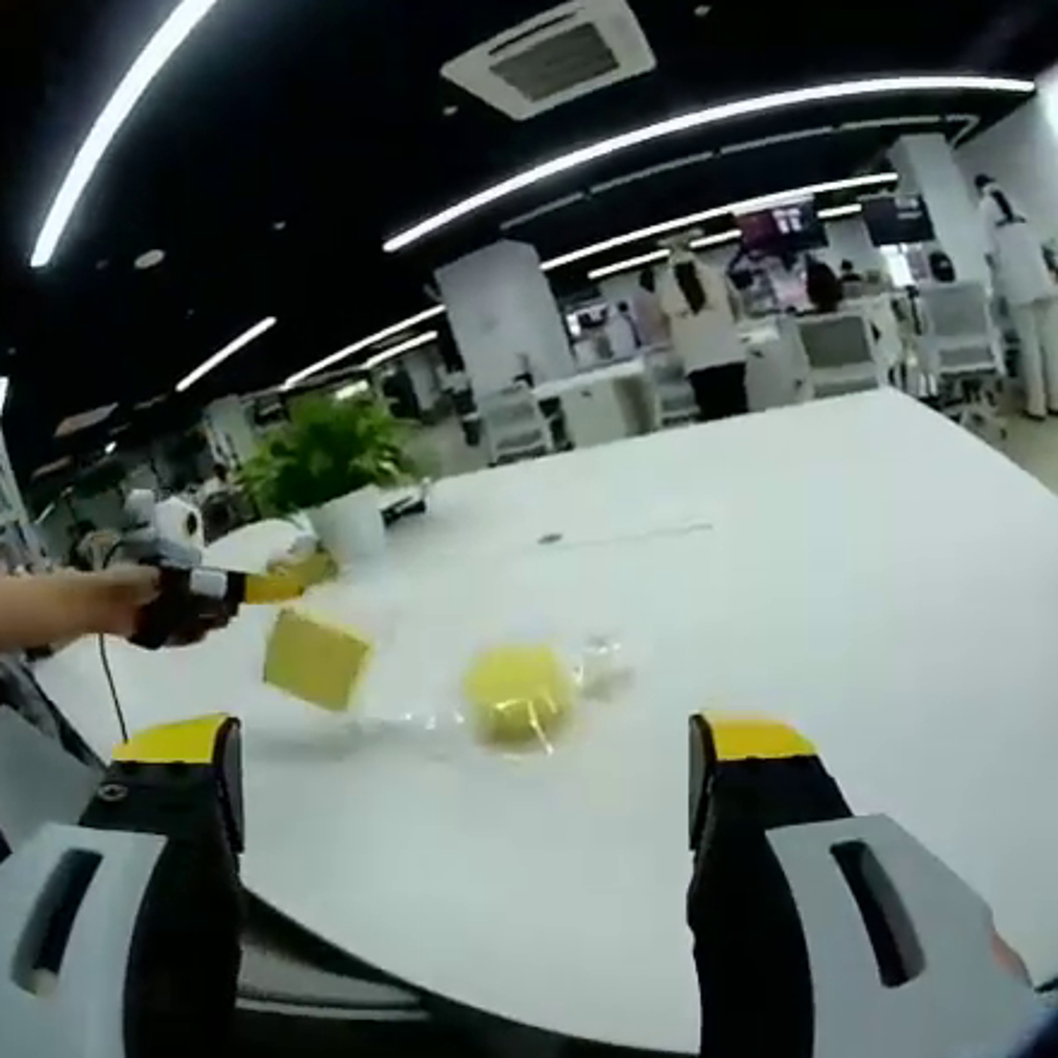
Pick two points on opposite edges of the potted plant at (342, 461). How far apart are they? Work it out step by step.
True size ~ 26.4 cm
Edges: (307, 515), (381, 403)
Size in the image = sqrt((381 - 307)**2 + (515 - 403)**2) = 134 px
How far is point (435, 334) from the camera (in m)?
5.499
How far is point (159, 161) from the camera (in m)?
2.033
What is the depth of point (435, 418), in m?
5.600
